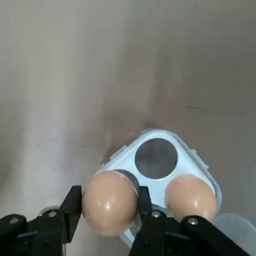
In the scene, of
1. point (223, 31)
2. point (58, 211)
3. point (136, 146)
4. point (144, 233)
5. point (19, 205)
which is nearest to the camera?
point (144, 233)

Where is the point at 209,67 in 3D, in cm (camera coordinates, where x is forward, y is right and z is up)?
(21.5, 8.3, 6.2)

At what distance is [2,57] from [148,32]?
155 millimetres

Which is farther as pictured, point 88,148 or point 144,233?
point 88,148

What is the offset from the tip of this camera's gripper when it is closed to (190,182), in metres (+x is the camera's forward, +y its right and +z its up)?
(0.030, 0.068, 0.004)

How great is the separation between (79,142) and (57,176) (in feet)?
0.157

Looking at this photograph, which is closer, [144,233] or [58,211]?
[144,233]

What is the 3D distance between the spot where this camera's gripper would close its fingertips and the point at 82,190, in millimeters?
85

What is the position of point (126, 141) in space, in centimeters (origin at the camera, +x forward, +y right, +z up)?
(22.4, -0.2, -1.5)

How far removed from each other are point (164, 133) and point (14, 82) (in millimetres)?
166

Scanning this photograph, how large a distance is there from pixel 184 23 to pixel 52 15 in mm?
134

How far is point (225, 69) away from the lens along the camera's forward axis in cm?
21.5

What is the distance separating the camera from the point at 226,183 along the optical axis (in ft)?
0.750

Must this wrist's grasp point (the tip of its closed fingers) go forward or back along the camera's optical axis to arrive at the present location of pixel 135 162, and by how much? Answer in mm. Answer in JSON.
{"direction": "forward", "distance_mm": 49}

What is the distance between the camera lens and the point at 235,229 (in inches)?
9.15

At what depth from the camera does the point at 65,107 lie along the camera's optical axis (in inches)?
8.65

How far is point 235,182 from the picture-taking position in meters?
0.228

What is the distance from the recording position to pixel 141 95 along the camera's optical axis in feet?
0.716

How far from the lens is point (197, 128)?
22.2 cm

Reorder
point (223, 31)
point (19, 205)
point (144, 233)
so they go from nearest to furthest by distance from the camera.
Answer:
point (144, 233) < point (223, 31) < point (19, 205)

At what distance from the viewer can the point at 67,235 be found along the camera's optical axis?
118 mm

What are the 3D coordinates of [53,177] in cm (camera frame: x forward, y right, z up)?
(22.9, -8.4, -5.6)

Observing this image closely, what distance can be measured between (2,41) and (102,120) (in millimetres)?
133

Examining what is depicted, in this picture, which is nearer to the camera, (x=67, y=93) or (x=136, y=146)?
(x=136, y=146)

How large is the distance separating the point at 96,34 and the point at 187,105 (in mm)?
119

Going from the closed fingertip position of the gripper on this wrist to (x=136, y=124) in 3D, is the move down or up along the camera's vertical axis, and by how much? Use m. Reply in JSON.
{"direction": "up", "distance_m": 0.057}

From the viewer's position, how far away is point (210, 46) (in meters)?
0.213
